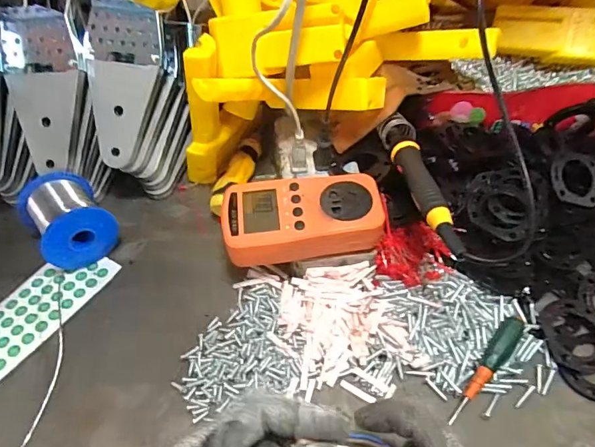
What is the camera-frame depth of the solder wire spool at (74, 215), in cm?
39.2
